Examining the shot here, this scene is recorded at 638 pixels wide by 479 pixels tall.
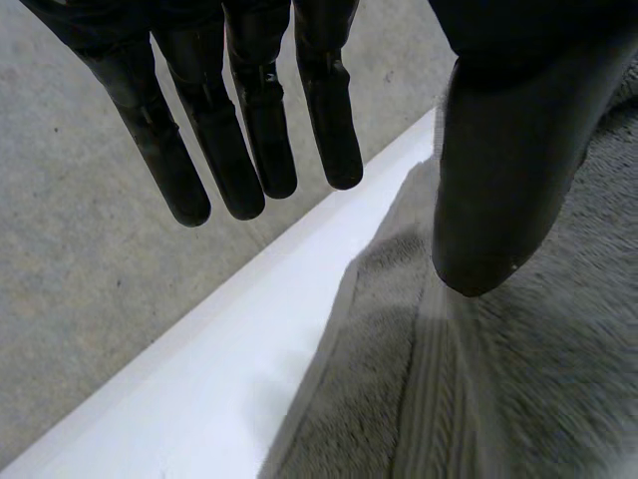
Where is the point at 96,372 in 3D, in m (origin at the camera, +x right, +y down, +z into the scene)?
(-0.317, 0.184, 0.549)

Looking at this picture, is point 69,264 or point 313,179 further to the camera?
point 313,179

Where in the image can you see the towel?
[518,400]

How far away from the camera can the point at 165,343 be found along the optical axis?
53.0 cm

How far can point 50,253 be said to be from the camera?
530 mm

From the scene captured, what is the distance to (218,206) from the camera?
2.077ft

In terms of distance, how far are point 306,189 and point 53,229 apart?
1.276 feet

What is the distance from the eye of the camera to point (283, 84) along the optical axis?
27.08 inches

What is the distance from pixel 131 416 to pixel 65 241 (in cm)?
28.6

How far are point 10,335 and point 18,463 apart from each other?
15.8 centimetres

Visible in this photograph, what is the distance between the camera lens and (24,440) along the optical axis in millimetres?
512

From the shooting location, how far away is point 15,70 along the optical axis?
519 mm

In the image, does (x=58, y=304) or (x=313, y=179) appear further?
(x=313, y=179)

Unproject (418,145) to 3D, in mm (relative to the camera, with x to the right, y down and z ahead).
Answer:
(159, -158, 633)

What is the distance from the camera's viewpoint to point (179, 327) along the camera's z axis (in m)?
0.554

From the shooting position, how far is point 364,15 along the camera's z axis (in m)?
0.766

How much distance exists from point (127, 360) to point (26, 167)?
299mm

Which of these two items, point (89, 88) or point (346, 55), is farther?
point (346, 55)
